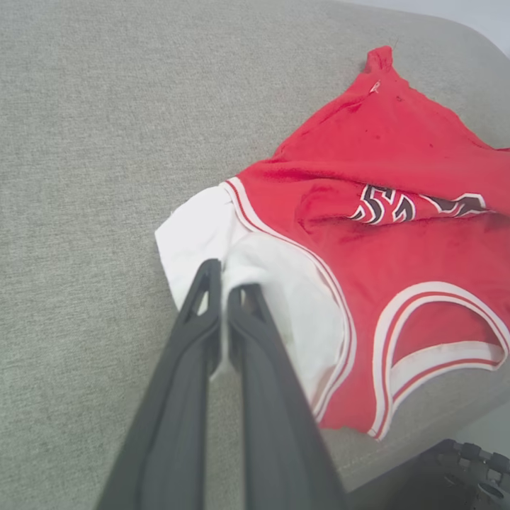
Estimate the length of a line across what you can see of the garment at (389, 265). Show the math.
Real size ≈ 23.2 cm
Edges: (286, 139), (472, 367)
Size in pixels = √((472 - 286)² + (367 - 139)²) = 294 px
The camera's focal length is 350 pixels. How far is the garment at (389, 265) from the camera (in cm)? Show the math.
Depth = focal length × real size / size in pixels = 350 × 23.2 / 294 = 27.6 cm
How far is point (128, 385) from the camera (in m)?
0.19
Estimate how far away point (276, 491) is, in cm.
5.2
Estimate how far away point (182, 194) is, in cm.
24.0
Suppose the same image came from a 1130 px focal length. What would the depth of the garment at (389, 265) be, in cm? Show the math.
Depth = focal length × real size / size in pixels = 1130 × 23.2 / 294 = 89.2 cm
